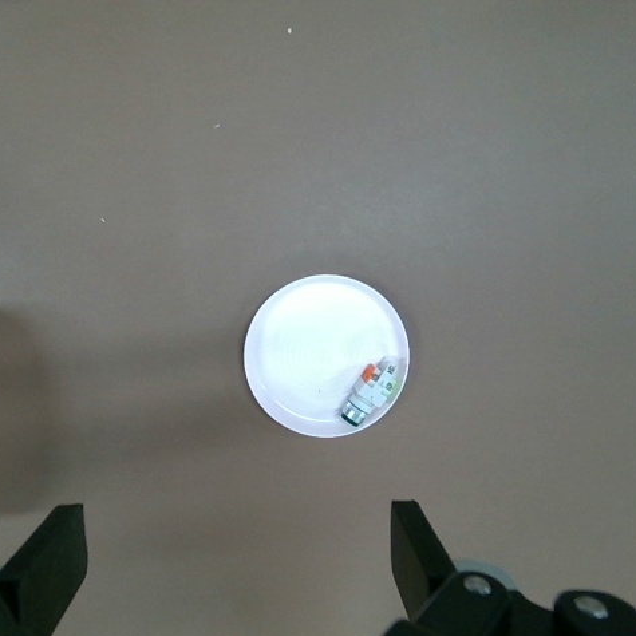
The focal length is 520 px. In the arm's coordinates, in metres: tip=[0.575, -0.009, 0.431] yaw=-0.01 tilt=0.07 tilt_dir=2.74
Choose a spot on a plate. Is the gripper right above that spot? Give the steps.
Plate: at (327, 327)
Going straight down, the gripper lands at: (282, 340)
Error right in the picture ≈ 0.051 m
Error up in the picture ≈ 0.015 m
Picture right, in the arm's axes = (cos(yaw), sin(yaw)) = (cos(-0.01), sin(-0.01)) = (1.000, -0.010)
Picture up, in the arm's axes = (-sin(yaw), cos(yaw)) = (0.010, 1.000)
Move = error right * picture right + error up * picture up = 0.051 * (1.000, -0.010) + 0.015 * (0.010, 1.000) = (0.051, 0.014) m
Goal = tip + move = (0.575, -0.009) + (0.051, 0.014) = (0.626, 0.005) m
Distance to move = sqrt(0.051^2 + 0.014^2) = 0.053 m
Lined up (within 0.02 m)? 0.053 >= 0.02, so no
